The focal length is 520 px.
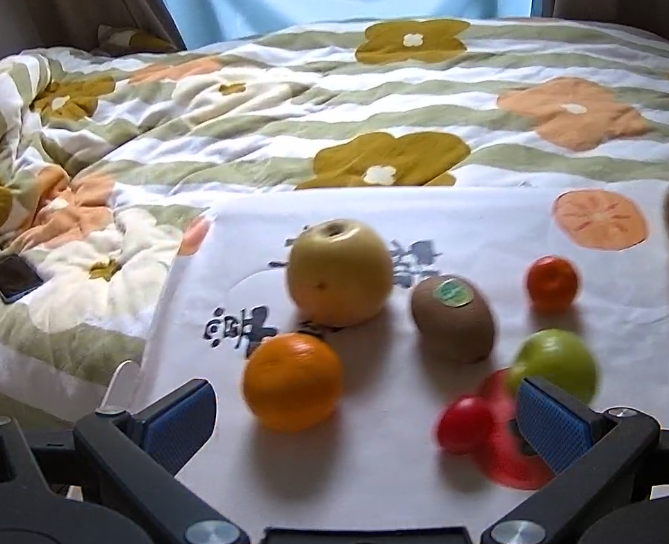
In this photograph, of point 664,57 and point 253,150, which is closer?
point 253,150

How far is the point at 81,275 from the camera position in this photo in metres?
0.741

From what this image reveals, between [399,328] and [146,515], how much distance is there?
28.9 cm

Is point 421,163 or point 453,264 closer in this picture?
point 453,264

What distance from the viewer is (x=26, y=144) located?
922mm

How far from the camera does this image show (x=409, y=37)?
117.4 centimetres

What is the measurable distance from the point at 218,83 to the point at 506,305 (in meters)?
0.956

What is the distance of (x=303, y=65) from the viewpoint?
3.775ft

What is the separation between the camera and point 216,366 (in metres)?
0.344

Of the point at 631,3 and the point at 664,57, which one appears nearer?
the point at 664,57

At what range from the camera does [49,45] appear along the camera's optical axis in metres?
1.468

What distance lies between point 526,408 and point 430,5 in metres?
1.641

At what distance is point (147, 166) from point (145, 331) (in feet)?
1.461

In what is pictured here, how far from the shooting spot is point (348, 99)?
3.350ft

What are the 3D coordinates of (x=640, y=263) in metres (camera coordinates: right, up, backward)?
(0.237, 0.006, -0.353)

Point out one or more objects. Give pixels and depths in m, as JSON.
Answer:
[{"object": "yellow apple", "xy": [338, 270], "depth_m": 0.324}, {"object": "small red tomato", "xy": [464, 424], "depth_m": 0.265}, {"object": "dark phone", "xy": [13, 275], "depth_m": 0.760}, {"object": "small tangerine", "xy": [551, 283], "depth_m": 0.321}, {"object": "kiwi", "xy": [453, 318], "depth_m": 0.305}, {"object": "flowered quilt", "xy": [444, 119], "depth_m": 0.879}]

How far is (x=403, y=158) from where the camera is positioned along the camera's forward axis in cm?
81.6

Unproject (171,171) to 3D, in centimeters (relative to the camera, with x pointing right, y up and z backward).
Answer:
(-30.5, 18.6, -92.7)
